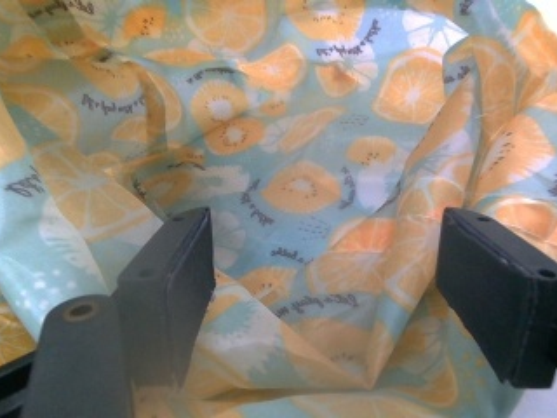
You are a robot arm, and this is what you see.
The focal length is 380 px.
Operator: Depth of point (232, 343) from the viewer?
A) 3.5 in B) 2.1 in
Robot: A
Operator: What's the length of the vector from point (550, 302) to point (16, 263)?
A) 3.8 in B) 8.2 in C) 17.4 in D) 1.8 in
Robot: A
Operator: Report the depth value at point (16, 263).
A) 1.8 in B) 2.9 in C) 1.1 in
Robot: B
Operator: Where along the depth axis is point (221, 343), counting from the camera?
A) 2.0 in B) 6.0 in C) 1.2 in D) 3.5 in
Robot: D
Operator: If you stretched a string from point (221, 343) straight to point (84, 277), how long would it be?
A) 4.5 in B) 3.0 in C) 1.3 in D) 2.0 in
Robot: C
